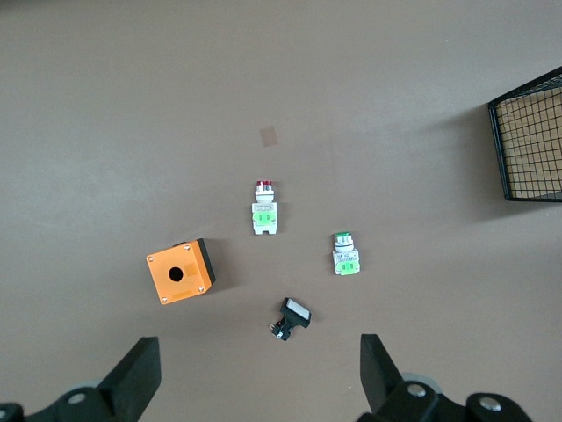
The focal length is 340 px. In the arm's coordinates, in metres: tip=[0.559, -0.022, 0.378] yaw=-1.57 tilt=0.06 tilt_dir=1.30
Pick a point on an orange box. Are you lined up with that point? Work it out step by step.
Orange box: at (182, 272)
Going straight down, the gripper lands at: (290, 235)
Error right in the picture ≈ -0.162 m
Error up in the picture ≈ -0.047 m
Picture right, in the arm's axes = (cos(yaw), sin(yaw)) = (cos(-1.57), sin(-1.57)) = (0.001, -1.000)
Picture up, in the arm's axes = (-sin(yaw), cos(yaw)) = (1.000, 0.001)
Move = error right · picture right + error up · picture up = -0.162 · (0.001, -1.000) + (-0.047) · (1.000, 0.001) = (-0.047, 0.162) m
Goal = tip + move = (0.559, -0.022) + (-0.047, 0.162) = (0.512, 0.140) m
Distance to move = √((-0.047)² + 0.162²) = 0.169 m
Lined up (within 0.02 m)? 0.169 ≥ 0.02, so no
